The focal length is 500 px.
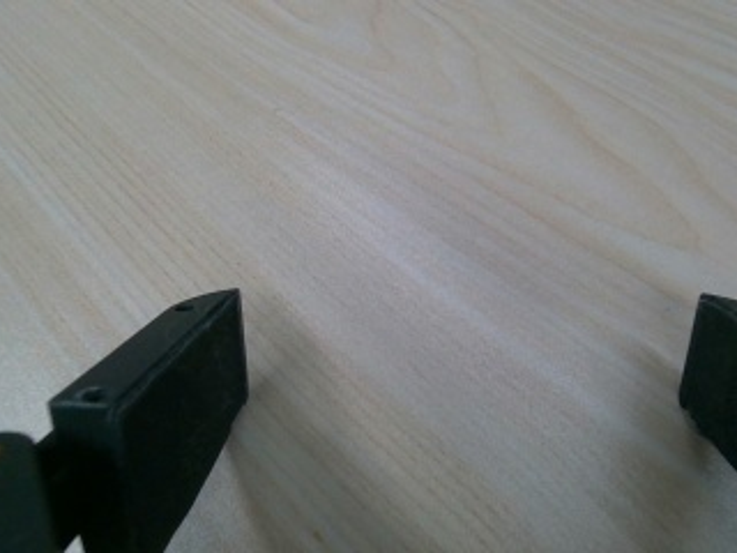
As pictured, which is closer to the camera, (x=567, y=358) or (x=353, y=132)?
(x=567, y=358)

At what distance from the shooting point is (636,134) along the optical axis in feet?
0.41

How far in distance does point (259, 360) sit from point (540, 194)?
76 mm

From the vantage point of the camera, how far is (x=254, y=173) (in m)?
0.13

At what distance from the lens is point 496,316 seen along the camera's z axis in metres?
0.11

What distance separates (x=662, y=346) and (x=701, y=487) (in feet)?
0.09

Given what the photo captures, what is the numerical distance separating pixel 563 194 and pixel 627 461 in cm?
6.3

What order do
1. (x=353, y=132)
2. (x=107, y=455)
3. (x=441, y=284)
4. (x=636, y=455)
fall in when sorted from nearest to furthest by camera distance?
(x=107, y=455), (x=636, y=455), (x=441, y=284), (x=353, y=132)

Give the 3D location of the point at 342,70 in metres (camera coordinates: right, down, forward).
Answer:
(-0.007, -0.060, 0.146)

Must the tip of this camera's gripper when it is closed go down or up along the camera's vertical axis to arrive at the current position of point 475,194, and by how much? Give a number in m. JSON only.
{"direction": "up", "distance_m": 0.029}

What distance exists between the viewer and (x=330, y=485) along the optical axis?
9.5 cm

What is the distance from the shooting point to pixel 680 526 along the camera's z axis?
0.09m

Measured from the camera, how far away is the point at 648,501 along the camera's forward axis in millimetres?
87

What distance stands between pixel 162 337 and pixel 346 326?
0.04m

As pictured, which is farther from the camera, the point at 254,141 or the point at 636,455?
the point at 254,141

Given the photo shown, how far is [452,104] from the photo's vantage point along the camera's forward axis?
136mm

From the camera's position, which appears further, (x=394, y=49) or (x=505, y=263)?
(x=394, y=49)

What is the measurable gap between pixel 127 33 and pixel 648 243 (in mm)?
163

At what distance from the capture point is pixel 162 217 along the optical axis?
127mm

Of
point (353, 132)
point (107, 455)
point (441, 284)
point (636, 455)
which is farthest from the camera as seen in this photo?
point (353, 132)

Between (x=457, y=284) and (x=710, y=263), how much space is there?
5.9 centimetres

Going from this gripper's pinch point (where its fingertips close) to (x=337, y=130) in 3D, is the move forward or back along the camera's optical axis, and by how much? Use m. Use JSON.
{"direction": "forward", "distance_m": 0.024}

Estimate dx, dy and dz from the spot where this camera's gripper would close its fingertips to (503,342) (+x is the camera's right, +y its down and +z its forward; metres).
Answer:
(0.010, 0.005, -0.007)

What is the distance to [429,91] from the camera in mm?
139

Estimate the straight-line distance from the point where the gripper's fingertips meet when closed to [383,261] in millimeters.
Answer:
20

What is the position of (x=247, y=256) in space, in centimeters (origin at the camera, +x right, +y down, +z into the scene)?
(-2.8, -0.5, 12.0)

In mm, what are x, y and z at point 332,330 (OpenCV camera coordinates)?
(-7, 12, 109)
